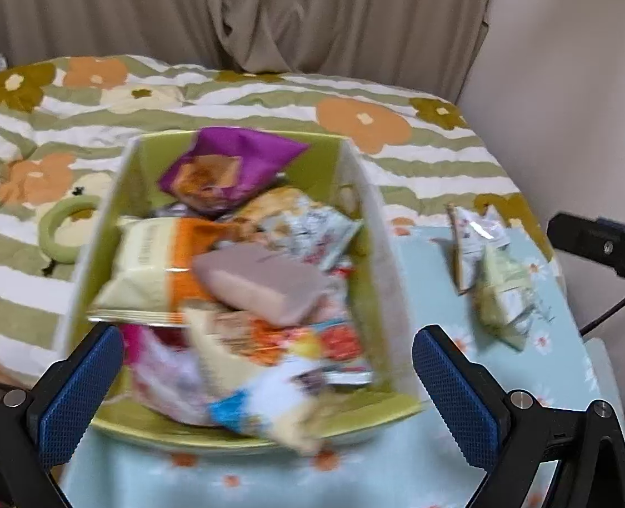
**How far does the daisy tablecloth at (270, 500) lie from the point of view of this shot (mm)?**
257 millimeters

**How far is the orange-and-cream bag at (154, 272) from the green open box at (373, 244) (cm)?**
20.2 centimeters

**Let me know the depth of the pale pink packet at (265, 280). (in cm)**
25.3 centimeters

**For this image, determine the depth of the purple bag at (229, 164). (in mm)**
310 millimeters

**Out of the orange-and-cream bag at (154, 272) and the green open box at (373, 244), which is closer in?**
the orange-and-cream bag

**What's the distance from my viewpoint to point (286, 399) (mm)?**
197 millimeters

